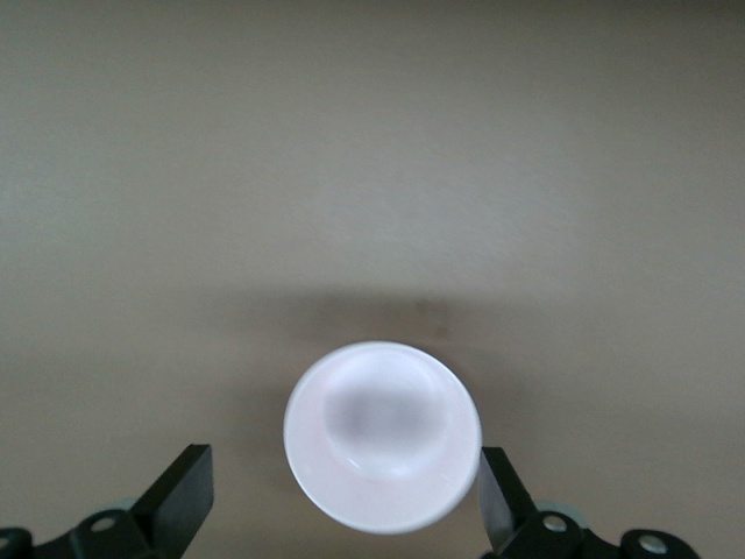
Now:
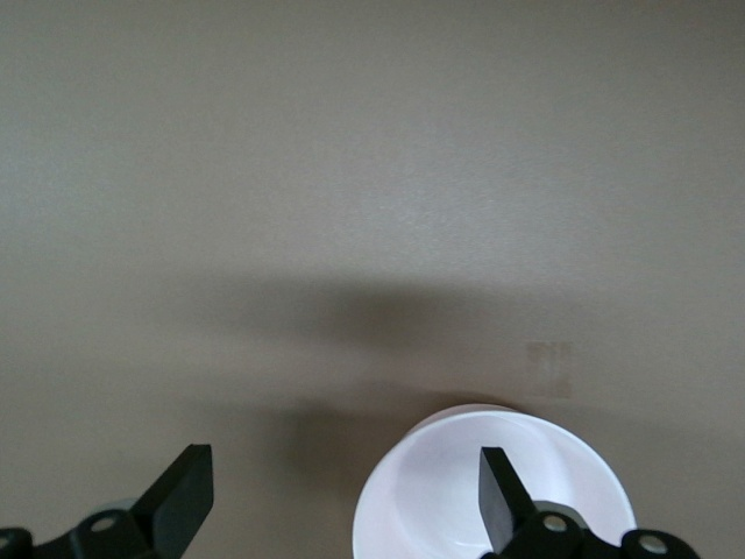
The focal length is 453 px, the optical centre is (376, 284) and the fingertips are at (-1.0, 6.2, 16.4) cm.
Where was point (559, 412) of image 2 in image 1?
[440, 350]
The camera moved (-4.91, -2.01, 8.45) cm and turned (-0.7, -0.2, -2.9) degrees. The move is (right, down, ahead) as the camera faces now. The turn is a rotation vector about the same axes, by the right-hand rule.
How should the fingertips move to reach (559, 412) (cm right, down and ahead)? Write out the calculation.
In image 1: (440, 350)
Lens distortion: small
With the camera's turn undone = (440, 350) rotated by (0.7, 0.2, 2.9) degrees = (438, 348)
Parallax in x = 438 - 559 = -121 px
Pixels from centre = 438 - 376 = 62 px
Depth = (focal length * move right - pixels from centre * move ahead) / parallax = (453 * (-4.91) - 62 * 8.45) / (-121) = (-2224.23 - 523.9) / (-121) = -2748.13 / (-121) = 22.7 cm
Right of the camera = (x - centre x) * depth / focal length = (559 - 376) * 22.7 / 453 = 9.2 cm
Down from the camera = (y - centre y) * depth / focal length = (412 - 284) * 22.7 / 453 = 6.4 cm
Offset = (right, down, depth) - fingertips = (9.2, 6.4, 22.7) - (-1.0, 6.2, 16.4) = (10.2, 0.2, 6.3) cm
Between the fingers? no
